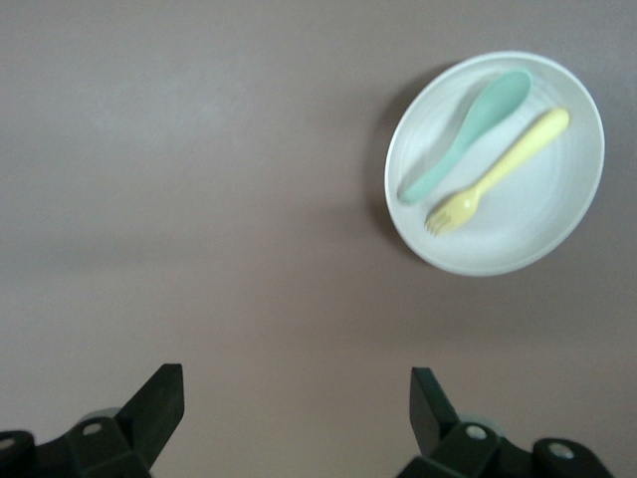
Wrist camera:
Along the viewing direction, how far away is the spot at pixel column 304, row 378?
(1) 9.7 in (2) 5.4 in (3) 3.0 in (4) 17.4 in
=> 4
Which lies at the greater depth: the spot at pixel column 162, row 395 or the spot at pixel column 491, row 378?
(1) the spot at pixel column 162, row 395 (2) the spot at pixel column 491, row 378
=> 2
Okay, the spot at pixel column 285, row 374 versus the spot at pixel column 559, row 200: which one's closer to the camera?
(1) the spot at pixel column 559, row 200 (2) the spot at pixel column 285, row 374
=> 1
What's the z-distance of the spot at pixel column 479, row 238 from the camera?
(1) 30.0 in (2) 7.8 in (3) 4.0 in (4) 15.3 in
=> 4
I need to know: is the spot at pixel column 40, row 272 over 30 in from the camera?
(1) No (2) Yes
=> 1
